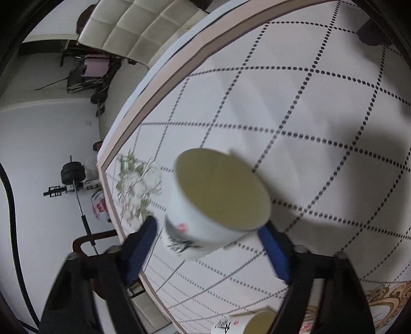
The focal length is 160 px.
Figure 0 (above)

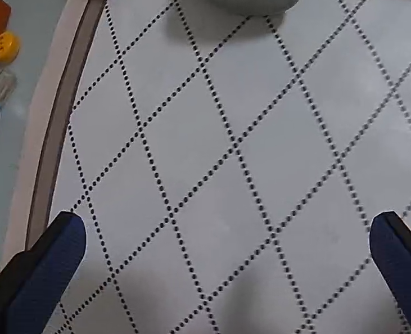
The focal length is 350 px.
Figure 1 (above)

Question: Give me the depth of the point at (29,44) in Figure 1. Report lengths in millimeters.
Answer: 281

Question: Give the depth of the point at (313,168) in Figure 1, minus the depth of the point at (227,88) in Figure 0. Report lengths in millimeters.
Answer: 76

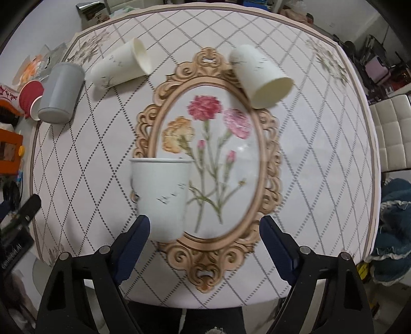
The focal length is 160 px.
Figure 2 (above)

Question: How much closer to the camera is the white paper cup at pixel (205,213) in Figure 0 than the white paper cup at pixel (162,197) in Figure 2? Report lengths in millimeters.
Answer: 69

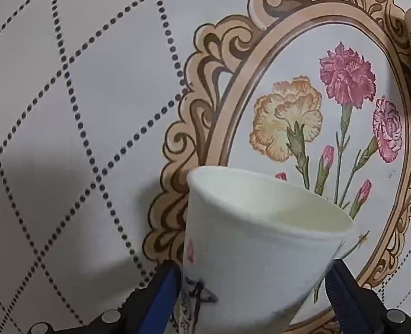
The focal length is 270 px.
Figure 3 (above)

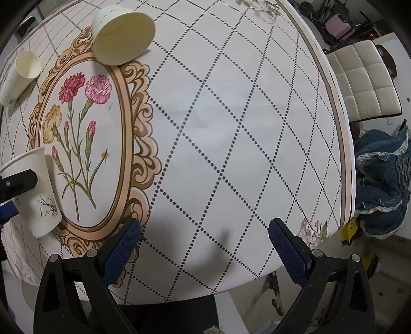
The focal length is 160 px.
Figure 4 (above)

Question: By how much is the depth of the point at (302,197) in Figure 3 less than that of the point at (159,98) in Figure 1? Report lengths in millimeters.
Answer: 120

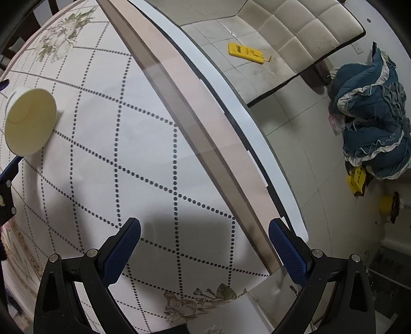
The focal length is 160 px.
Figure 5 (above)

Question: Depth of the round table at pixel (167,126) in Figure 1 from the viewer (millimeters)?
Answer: 234

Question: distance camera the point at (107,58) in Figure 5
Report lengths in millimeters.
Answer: 120

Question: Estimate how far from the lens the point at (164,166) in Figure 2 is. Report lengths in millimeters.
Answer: 140

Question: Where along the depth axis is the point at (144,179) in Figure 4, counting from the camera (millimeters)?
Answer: 155

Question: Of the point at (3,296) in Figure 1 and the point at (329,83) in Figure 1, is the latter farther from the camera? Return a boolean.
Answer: True

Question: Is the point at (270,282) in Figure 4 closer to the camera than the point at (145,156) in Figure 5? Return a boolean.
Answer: False

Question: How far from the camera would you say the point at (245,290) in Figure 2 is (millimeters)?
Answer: 196

